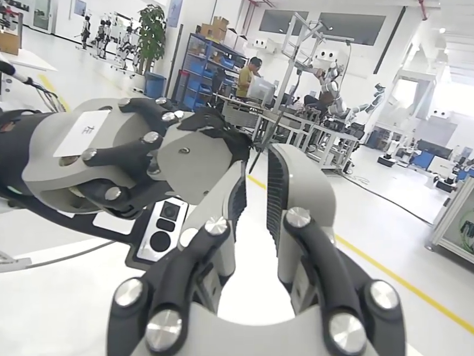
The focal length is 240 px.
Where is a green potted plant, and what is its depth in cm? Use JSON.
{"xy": [151, 33], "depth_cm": 505.1}
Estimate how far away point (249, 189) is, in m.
2.719
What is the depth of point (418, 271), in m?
2.165
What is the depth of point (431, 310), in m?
1.725
